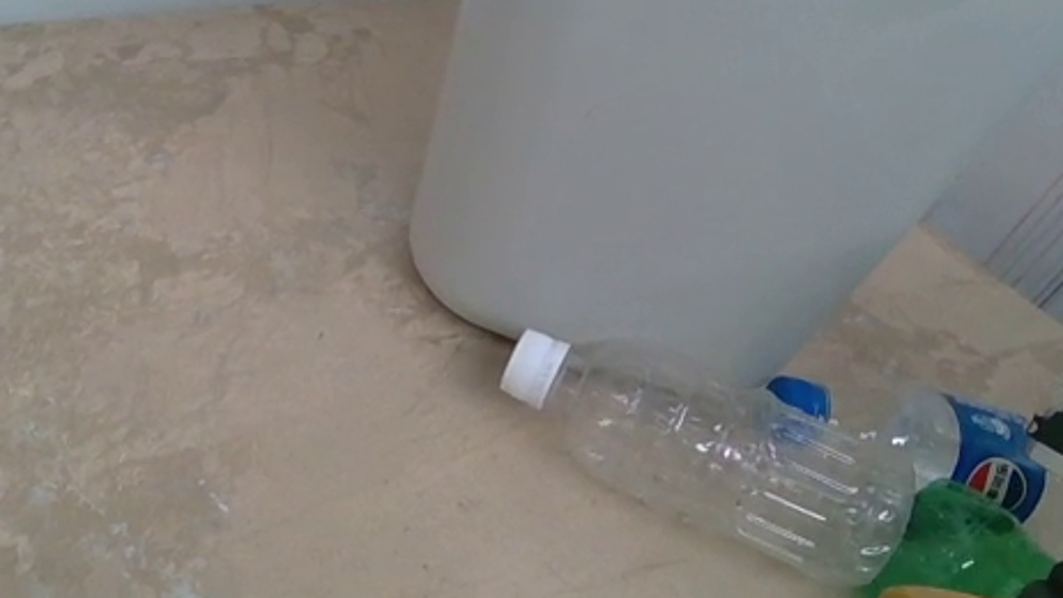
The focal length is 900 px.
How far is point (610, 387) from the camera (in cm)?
38.2
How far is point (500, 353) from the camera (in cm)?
43.4
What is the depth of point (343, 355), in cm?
41.0
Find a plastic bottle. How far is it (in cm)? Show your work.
Location: (739, 463)
Opposite edges: (512, 360), (901, 533)
Apparent size = √((901 - 512)² + (533 - 360)²) = 426 px
True size ≈ 16.9 cm
Distance = focal length · true size / apparent size = 900 · 16.9 / 426 = 35.7 cm
